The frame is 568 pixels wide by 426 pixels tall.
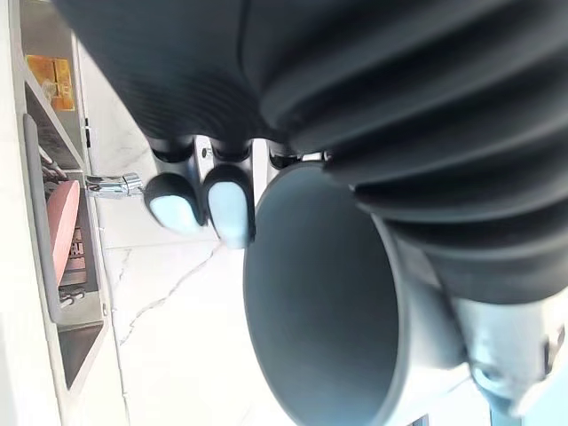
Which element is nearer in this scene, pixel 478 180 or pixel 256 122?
pixel 478 180

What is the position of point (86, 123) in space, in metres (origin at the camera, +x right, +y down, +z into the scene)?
(-0.464, -0.216, 0.604)

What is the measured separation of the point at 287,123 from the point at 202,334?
778 mm

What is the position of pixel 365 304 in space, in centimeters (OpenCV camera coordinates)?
(3.8, 4.3, 13.6)

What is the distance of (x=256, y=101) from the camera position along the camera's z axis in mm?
70

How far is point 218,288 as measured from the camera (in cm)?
74.5

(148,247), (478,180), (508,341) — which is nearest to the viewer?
(478,180)

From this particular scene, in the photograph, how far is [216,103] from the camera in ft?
0.236

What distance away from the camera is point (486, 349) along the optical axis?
81 mm

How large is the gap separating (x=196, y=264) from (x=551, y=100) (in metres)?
0.747

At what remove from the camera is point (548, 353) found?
0.079m

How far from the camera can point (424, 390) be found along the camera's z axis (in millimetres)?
87

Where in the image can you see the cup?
(328,303)

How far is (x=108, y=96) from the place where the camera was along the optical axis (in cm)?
62.3

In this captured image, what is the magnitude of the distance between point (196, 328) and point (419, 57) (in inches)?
31.46

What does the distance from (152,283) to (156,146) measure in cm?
67.2

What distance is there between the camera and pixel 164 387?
0.688m

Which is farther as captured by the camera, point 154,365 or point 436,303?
point 154,365
